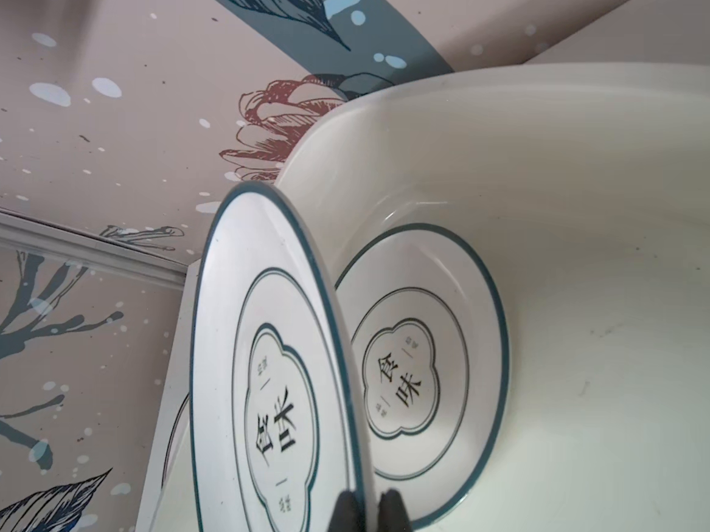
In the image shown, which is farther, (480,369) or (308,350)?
(480,369)

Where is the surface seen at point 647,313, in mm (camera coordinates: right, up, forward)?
(127, -19, 173)

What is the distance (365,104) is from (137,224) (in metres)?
0.52

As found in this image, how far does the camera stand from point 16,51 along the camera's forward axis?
0.35 metres

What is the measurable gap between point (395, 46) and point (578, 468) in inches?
10.66

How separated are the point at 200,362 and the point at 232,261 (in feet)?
0.23

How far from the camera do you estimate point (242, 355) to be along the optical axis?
0.19 m

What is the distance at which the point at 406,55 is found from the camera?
0.993ft

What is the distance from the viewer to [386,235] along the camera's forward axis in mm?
297

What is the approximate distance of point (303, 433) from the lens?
0.14 metres

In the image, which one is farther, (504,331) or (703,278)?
(504,331)

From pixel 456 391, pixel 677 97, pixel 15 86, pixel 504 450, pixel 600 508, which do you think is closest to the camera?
pixel 677 97

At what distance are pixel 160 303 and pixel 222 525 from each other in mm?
637

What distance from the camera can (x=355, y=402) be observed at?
89mm

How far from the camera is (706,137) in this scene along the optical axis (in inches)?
4.42

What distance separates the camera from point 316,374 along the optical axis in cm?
13.5

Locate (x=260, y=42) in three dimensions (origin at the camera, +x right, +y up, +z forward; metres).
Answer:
(-0.070, 0.156, 0.312)

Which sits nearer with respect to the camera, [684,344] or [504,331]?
[684,344]

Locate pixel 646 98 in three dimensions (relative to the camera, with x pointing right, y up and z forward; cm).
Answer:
(8.6, 4.6, 11.9)

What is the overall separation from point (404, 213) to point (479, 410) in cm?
13.8

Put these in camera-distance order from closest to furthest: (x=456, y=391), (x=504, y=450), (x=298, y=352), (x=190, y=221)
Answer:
(x=298, y=352) → (x=504, y=450) → (x=456, y=391) → (x=190, y=221)

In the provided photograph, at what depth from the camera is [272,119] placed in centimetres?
38.6
